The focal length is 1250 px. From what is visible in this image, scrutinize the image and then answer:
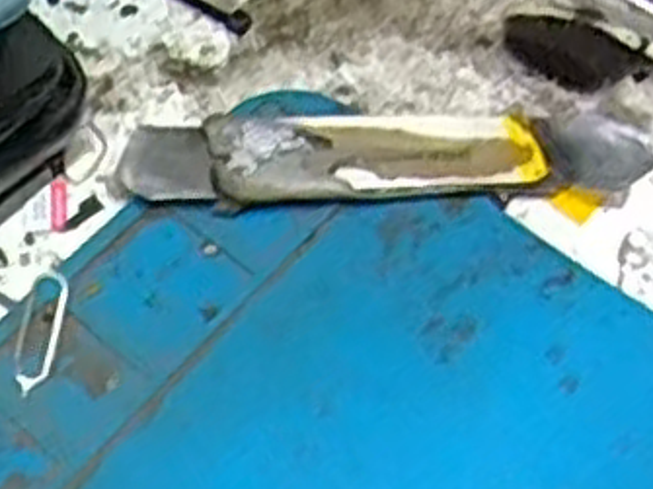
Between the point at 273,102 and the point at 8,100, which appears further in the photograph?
the point at 273,102

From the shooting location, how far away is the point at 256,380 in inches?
9.65

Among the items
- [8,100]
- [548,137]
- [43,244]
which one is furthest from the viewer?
[548,137]

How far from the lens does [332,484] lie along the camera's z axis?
23.6 cm

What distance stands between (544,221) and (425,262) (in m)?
0.028

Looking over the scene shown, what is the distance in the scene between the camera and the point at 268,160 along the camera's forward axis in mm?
265

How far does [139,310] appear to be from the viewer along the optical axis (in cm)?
25.2

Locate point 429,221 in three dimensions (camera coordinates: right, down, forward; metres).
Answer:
(0.022, -0.005, 0.270)

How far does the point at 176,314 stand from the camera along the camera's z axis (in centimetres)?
25.2

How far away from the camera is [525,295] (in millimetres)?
264

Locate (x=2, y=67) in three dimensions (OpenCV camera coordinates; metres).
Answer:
(-0.061, -0.033, 0.231)

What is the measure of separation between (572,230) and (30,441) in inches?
4.81

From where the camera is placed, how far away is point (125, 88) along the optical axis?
0.282m

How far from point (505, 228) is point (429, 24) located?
2.31 inches

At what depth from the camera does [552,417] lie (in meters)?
0.250

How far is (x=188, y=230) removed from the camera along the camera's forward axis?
0.858ft

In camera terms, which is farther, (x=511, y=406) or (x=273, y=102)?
(x=273, y=102)

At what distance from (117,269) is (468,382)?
0.074 meters

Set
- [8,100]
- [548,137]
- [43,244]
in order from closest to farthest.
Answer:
[8,100] → [43,244] → [548,137]

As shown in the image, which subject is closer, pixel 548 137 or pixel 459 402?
pixel 459 402

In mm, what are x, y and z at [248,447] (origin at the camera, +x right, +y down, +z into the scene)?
(-15, 38, 237)

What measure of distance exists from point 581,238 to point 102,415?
109mm

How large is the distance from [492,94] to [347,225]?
0.172ft
